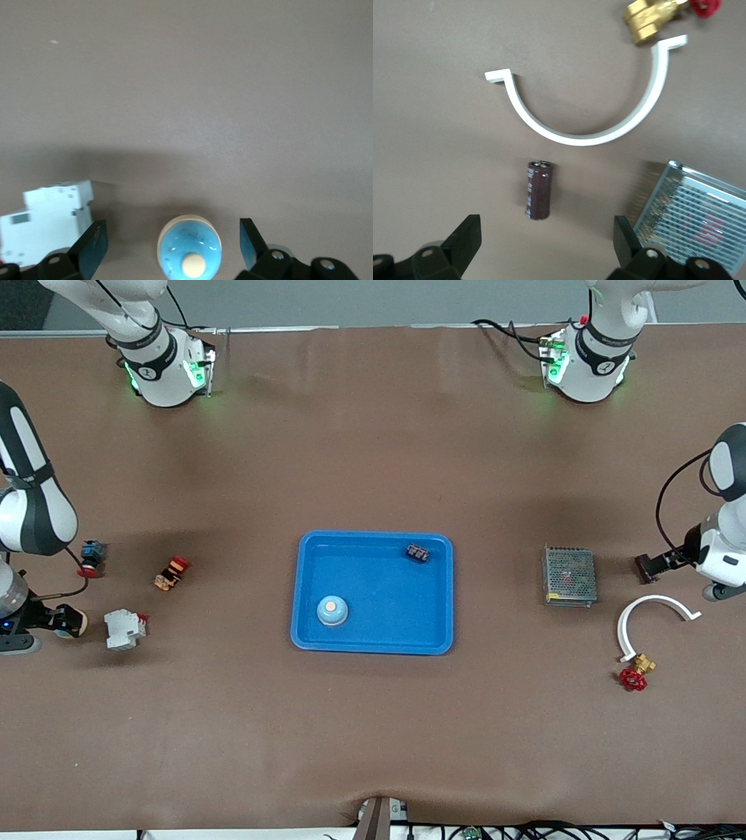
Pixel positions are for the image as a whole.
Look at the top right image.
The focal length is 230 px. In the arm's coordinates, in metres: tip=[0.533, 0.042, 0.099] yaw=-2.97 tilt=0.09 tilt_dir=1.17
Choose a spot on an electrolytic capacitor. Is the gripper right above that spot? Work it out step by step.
Electrolytic capacitor: pixel (538, 189)
Where the gripper would land: (557, 179)
Error right in the picture ≈ -0.018 m
Error up in the picture ≈ -0.001 m
Picture right, in the arm's axes = (cos(yaw), sin(yaw)) = (cos(-2.97), sin(-2.97)) = (-0.985, -0.171)
Picture up, in the arm's axes = (-sin(yaw), cos(yaw)) = (0.171, -0.985)
Move = error right · picture right + error up · picture up = -0.018 · (-0.985, -0.171) + (-0.001) · (0.171, -0.985) = (0.018, 0.004) m
New position = tip + move = (0.533, 0.042) + (0.018, 0.004) = (0.551, 0.046) m
Length of the move = √(0.018² + 0.004²) = 0.018 m
Lined up (within 0.02 m)? 0.018 < 0.02, so yes
